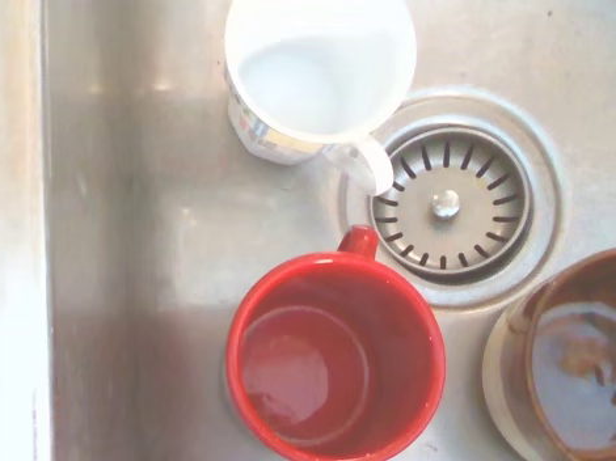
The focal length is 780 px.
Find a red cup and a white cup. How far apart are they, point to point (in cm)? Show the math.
Red cup: pixel (333, 360), depth ~ 43.0 cm
White cup: pixel (317, 67), depth ~ 41.1 cm
Gap across the image ~ 15.5 cm
Depth gap = 43.0 - 41.1 = 1.9 cm
Straight-line distance = sqrt(gap across the image**2 + depth gap**2) = sqrt(15.5**2 + 1.9**2) = 15.6 cm
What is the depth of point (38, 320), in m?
0.227
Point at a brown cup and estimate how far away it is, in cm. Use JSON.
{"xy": [565, 366], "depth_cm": 43.3}
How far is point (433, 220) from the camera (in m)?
0.440
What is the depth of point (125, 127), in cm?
43.0
